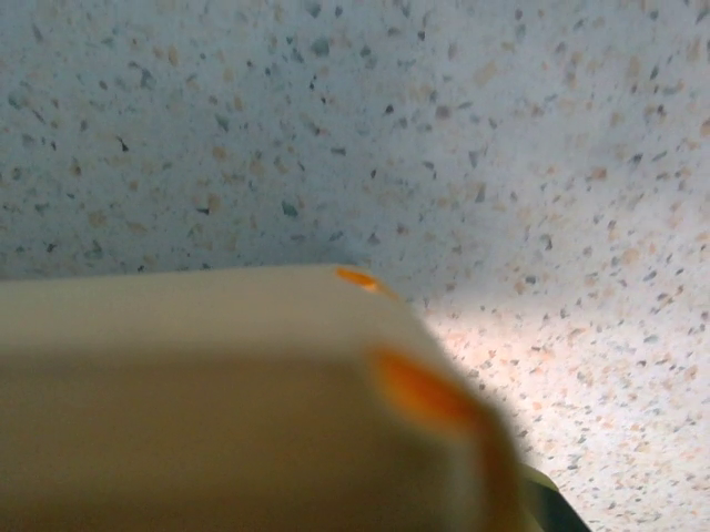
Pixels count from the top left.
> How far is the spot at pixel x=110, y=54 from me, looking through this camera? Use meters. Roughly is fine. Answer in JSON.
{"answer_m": 0.09}
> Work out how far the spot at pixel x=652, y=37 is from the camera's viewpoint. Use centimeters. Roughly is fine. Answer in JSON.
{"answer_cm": 9}
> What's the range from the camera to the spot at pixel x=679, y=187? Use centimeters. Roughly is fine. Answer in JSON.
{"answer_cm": 10}
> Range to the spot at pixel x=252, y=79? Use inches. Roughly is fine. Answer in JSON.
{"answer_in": 4}
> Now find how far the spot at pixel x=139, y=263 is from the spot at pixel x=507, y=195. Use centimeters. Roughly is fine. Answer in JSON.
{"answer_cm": 9}
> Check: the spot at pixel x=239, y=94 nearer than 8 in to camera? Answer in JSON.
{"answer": true}
